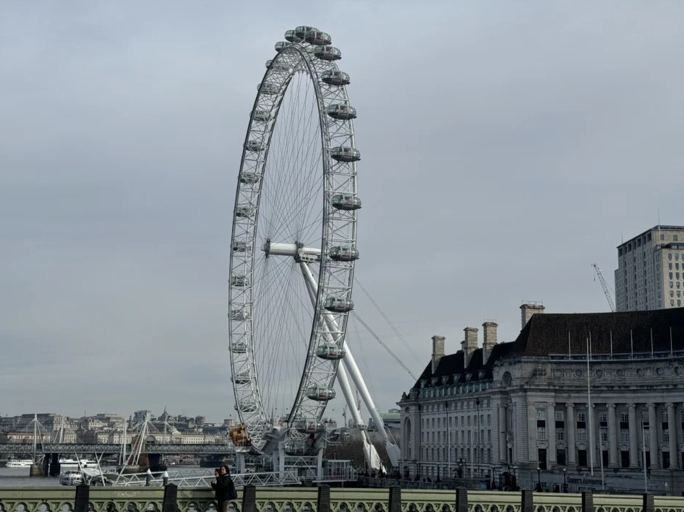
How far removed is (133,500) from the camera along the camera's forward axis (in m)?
27.1

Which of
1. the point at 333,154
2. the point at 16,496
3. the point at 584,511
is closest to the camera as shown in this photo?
the point at 16,496

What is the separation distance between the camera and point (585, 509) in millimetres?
31046

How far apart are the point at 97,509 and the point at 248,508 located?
4199 millimetres

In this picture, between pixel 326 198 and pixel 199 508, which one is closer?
pixel 199 508

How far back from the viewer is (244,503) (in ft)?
90.4

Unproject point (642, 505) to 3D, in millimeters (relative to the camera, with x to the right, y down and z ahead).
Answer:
(10274, 8528, 32934)

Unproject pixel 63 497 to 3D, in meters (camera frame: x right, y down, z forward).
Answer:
(-7.69, 6.66, 26.48)

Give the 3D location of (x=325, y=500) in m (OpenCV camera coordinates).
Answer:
(-0.49, 7.06, 27.77)

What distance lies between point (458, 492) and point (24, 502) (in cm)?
1267

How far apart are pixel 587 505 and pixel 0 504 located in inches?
707

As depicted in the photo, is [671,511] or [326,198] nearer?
[671,511]

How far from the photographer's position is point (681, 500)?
34.1 meters

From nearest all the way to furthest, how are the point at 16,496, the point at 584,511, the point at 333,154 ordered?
the point at 16,496
the point at 584,511
the point at 333,154

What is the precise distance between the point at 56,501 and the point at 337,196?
2165 inches

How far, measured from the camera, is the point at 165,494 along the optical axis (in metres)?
26.9

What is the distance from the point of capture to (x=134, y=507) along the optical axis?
2761 cm

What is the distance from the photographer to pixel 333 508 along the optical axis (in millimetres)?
29050

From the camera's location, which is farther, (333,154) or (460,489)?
(333,154)

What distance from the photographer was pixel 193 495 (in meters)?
28.0

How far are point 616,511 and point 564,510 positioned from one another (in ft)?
6.94

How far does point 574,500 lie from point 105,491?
15501 millimetres

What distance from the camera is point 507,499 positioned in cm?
3139
